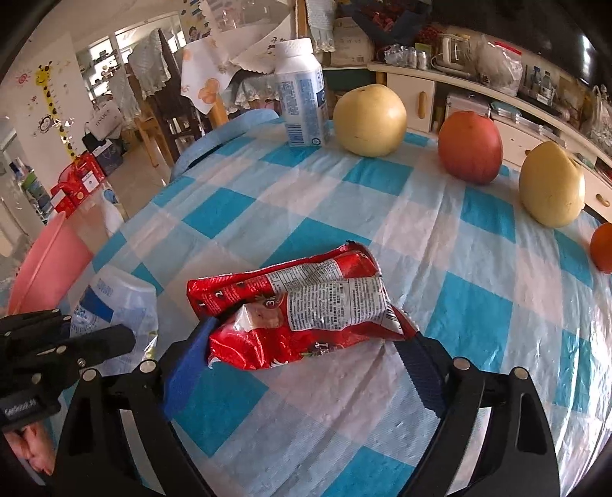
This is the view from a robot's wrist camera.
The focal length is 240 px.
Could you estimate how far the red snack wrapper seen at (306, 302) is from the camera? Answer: about 10.5 cm
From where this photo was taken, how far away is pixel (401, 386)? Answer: about 9.8 cm
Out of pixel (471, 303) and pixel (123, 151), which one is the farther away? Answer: pixel (123, 151)
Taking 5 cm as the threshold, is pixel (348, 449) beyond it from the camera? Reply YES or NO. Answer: YES
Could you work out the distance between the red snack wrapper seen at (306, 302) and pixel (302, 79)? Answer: about 22.5 cm
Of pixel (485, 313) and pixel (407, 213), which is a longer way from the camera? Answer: pixel (407, 213)
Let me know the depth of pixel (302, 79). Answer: about 19.8 cm
